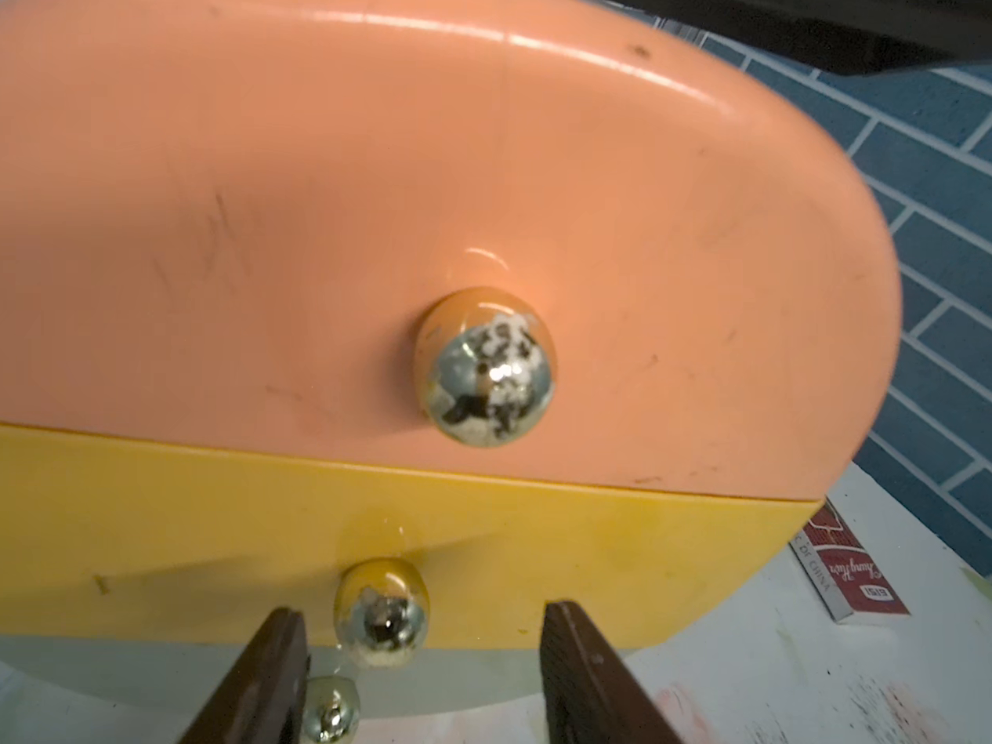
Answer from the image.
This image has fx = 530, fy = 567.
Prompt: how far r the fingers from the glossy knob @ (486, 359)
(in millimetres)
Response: About 50 mm from the glossy knob @ (486, 359).

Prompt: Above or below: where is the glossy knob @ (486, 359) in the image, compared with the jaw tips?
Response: In the image, the glossy knob @ (486, 359) is above the jaw tips.

